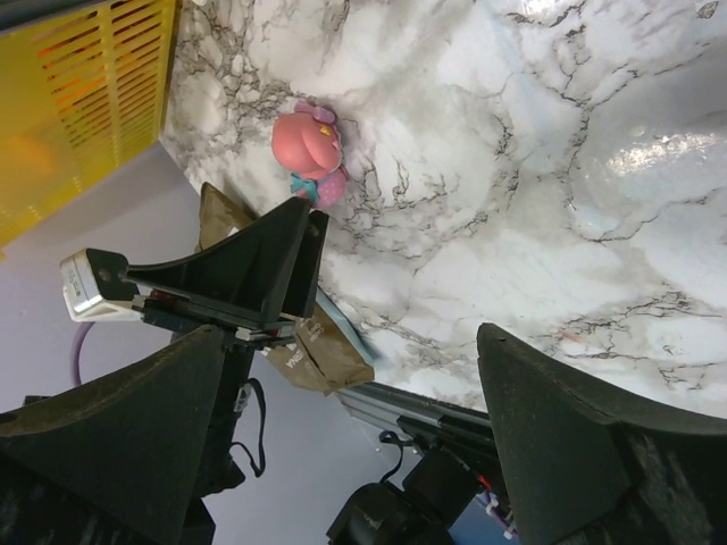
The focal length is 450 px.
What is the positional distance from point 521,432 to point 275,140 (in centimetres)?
22.6

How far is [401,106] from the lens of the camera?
0.23 m

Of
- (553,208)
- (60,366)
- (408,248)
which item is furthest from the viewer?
(60,366)

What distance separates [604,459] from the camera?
0.225 feet

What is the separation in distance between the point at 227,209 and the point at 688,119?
415 mm

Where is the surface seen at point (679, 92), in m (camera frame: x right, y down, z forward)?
(0.099, -0.057, 0.139)

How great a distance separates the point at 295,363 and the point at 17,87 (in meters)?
0.40

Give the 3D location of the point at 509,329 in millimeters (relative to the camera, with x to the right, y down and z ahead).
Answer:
(90, 35, 280)

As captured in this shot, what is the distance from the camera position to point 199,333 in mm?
132

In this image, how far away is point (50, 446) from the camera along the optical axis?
0.221 ft

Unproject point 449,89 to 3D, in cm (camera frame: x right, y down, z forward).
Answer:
(3.8, -8.5, 20.3)

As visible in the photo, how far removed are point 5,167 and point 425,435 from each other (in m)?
0.46

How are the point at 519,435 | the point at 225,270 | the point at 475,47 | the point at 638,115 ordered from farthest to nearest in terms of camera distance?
1. the point at 225,270
2. the point at 475,47
3. the point at 638,115
4. the point at 519,435

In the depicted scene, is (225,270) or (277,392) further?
(277,392)

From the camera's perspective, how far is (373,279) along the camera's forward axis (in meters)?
0.38

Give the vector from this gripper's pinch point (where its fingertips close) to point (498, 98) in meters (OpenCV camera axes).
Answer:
(0.061, -0.094, 0.038)

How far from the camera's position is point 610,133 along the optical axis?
16.2cm

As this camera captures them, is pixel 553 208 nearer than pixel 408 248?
Yes

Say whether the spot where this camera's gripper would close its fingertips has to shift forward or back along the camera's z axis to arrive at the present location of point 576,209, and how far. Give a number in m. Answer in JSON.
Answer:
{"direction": "forward", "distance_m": 0.043}

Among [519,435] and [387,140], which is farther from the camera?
[387,140]

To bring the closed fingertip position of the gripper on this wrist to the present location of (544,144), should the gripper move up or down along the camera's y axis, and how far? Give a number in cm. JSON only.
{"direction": "up", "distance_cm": 7.4}

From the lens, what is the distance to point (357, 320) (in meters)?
0.46

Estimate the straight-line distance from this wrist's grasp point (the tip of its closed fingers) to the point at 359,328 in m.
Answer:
0.32

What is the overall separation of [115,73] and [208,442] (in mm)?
281

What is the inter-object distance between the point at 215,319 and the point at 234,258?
0.04 m

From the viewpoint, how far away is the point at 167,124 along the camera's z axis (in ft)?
1.72

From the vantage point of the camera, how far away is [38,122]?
1.043 feet
